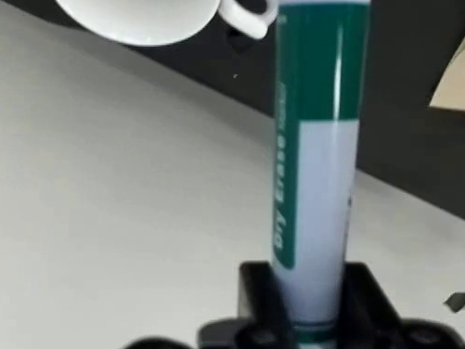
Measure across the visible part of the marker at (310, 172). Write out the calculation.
Real span ≈ 1.7 cm
Edge pixels: (273, 171), (354, 174)
Span in the image = √((354 − 273)² + (174 − 171)²) = 81 px
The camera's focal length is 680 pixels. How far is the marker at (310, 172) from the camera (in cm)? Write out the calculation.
Depth = focal length × real span ÷ span in the image = 680 × 1.7 ÷ 81 = 14.3 cm
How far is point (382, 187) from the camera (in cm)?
69.3
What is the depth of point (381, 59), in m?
0.486
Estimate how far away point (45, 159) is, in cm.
59.5
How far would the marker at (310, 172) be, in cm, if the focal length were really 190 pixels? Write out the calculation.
Depth = focal length × real span ÷ span in the image = 190 × 1.7 ÷ 81 = 4.0 cm
